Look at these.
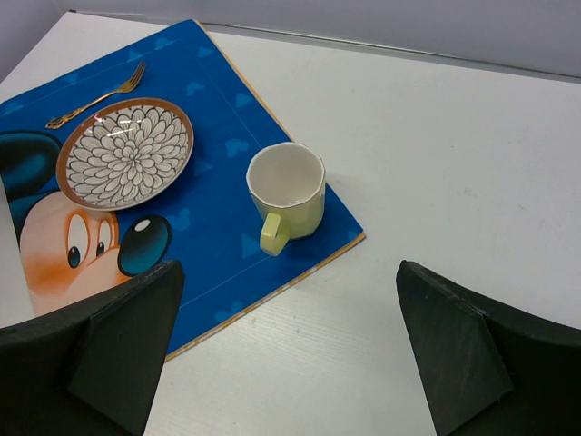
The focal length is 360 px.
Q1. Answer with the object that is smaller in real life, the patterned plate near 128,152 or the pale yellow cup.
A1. the pale yellow cup

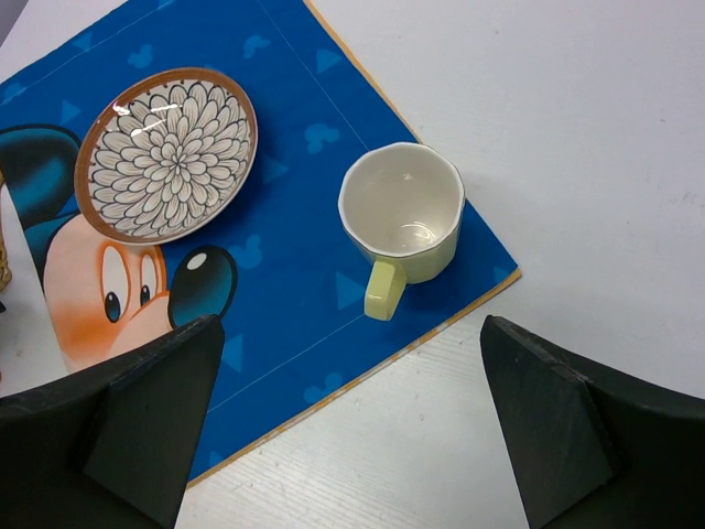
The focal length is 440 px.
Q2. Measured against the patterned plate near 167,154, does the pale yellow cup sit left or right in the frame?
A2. right

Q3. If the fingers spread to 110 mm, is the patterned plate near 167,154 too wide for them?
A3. yes

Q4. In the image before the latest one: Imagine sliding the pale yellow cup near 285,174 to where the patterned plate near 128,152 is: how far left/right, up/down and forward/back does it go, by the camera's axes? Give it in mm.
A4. left by 243 mm, then up by 51 mm, then forward by 130 mm

